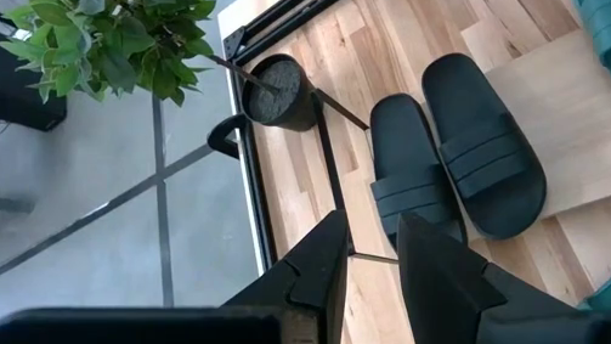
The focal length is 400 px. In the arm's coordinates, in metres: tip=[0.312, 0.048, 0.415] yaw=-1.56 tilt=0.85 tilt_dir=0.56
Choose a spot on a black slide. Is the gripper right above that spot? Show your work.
Black slide: at (494, 169)
Going straight down, the gripper lands at: (544, 286)
Error right in the image ≈ -0.022 m
Error up in the image ≈ 0.120 m
Image right, in the arm's axes = (cos(yaw), sin(yaw)) = (cos(-1.56), sin(-1.56)) = (0.011, -1.000)
Image up, in the arm's axes = (-sin(yaw), cos(yaw)) = (1.000, 0.011)
Move = error right · image right + error up · image up = -0.022 · (0.011, -1.000) + 0.120 · (1.000, 0.011) = (0.120, 0.023) m
Goal = tip + move = (0.312, 0.048) + (0.120, 0.023) = (0.432, 0.071) m
Length of the move = √(0.120² + 0.023²) = 0.122 m
Lined up (within 0.02 m)? 0.122 ≥ 0.02, so no
